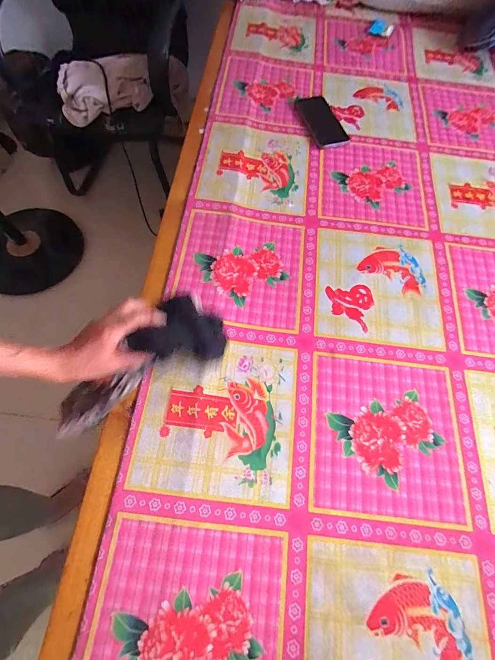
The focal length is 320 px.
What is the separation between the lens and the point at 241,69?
81.3 cm

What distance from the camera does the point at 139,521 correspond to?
1.365 ft

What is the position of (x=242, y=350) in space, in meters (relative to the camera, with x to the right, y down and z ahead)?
(-0.009, 0.034, 0.521)

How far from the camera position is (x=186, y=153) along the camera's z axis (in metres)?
0.680

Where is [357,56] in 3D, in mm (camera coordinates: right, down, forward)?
(300, -747, 876)

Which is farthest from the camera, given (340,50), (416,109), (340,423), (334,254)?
(340,50)

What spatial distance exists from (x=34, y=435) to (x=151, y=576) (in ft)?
3.042

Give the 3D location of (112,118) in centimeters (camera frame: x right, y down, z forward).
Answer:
(-43.7, -68.3, 103.6)

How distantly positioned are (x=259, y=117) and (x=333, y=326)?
21.49 inches

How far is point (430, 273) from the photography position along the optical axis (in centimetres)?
59.8

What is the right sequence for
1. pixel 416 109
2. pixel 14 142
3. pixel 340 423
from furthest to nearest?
1. pixel 14 142
2. pixel 416 109
3. pixel 340 423

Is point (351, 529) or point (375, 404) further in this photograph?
point (375, 404)

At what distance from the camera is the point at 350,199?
66.9 centimetres

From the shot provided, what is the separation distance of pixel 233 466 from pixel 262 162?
0.608m

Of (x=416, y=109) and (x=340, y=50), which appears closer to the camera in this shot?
(x=416, y=109)

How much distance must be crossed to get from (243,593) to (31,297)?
4.284ft

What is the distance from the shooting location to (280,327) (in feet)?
1.790

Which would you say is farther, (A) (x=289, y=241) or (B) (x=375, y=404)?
(A) (x=289, y=241)

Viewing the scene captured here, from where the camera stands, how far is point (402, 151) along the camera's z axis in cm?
73.5

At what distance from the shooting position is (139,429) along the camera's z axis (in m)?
0.459

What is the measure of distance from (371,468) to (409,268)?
1.205ft

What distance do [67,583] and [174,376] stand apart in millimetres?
277

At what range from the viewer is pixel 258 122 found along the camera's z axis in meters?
0.742
